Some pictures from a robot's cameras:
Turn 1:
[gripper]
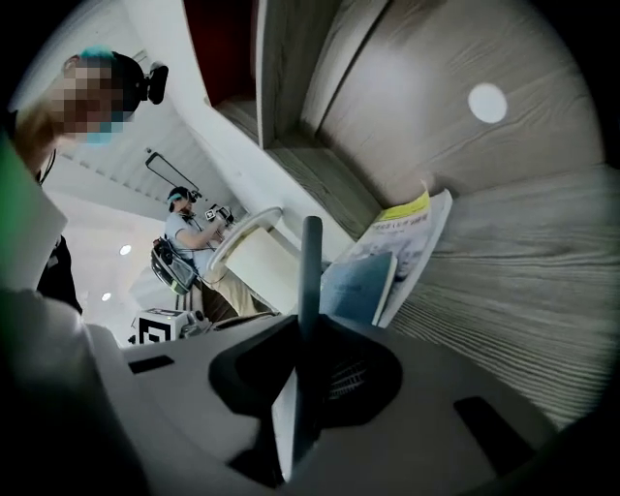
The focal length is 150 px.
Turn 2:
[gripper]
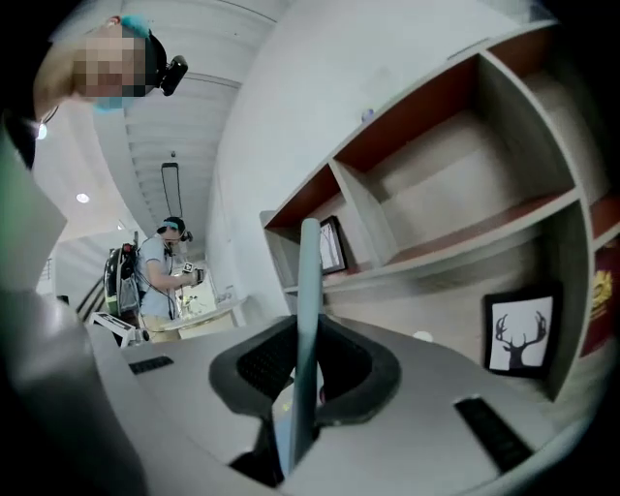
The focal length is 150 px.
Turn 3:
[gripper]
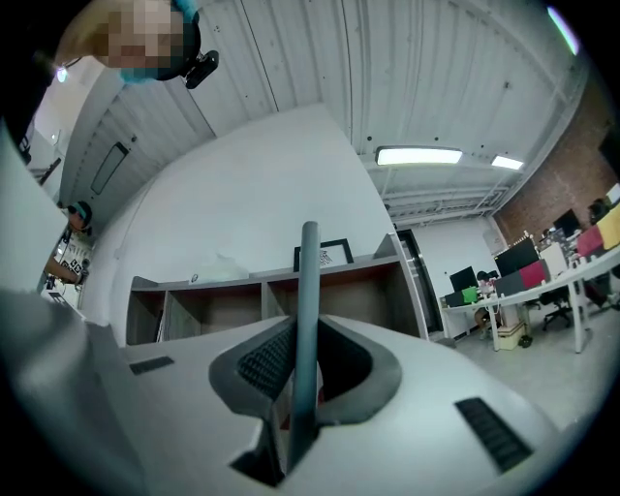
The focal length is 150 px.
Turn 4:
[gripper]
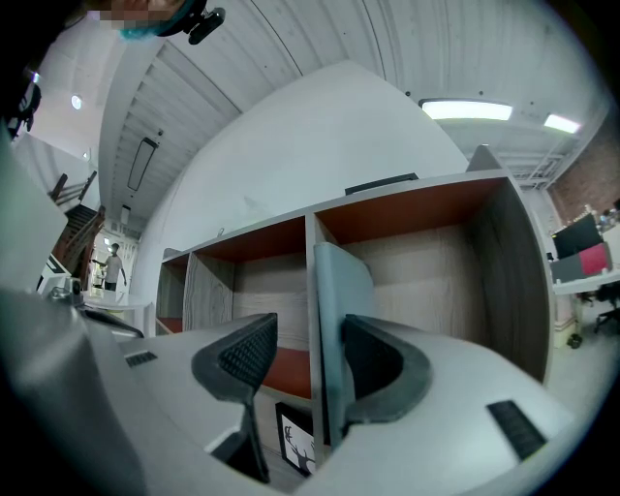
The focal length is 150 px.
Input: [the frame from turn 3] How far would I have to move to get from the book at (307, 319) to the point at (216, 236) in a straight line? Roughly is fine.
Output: I'd say 563 mm.
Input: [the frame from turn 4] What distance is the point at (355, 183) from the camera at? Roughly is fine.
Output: Around 310 mm.
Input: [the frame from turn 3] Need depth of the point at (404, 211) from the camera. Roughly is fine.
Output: 2846 mm, roughly.
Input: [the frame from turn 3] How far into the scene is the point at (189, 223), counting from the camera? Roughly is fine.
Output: It's 594 mm away.
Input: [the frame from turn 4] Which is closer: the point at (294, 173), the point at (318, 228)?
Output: The point at (318, 228) is closest.
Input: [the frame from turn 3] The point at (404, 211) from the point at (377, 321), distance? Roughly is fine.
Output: They're about 3278 mm apart.
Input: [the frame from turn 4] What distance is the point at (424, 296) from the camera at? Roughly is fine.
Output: Looks like 196 mm.
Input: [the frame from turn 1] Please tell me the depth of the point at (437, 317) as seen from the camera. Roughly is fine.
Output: Approximately 110 mm.
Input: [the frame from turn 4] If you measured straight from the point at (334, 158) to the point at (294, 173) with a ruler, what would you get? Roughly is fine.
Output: roughly 126 mm
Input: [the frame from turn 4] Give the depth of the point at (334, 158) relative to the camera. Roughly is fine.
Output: It's about 360 mm away.
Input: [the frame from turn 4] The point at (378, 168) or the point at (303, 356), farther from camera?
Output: I think the point at (378, 168).
